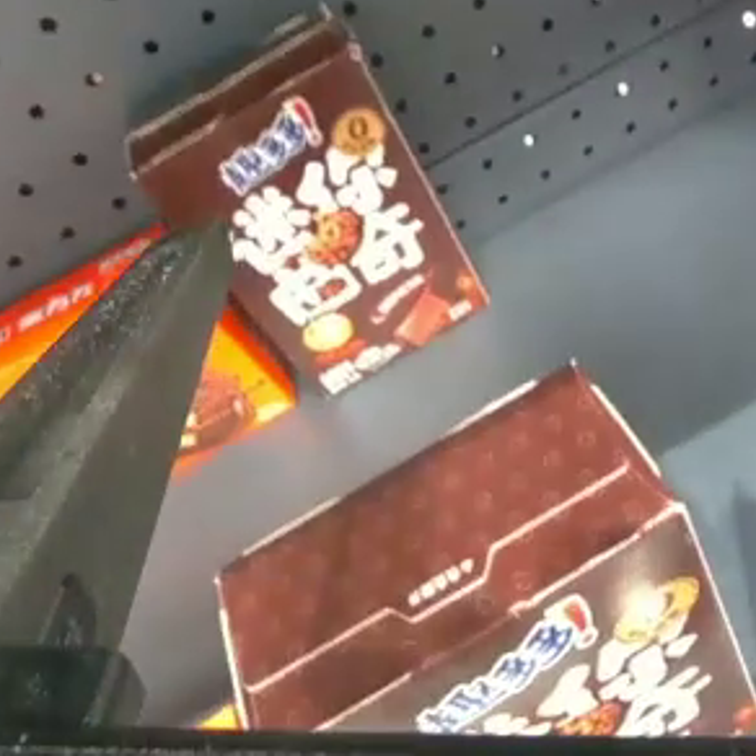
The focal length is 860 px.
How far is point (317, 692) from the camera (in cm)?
14.9
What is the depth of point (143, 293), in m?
0.102
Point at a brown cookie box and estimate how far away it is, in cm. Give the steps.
Pixel: (420, 563)
Edges: (239, 695), (641, 450)
Apparent size = √((641 - 239)² + (695 - 450)²) = 471 px
True size ≈ 8.6 cm
Depth = focal length × true size / apparent size = 860 × 8.6 / 471 = 15.7 cm
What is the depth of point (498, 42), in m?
0.378
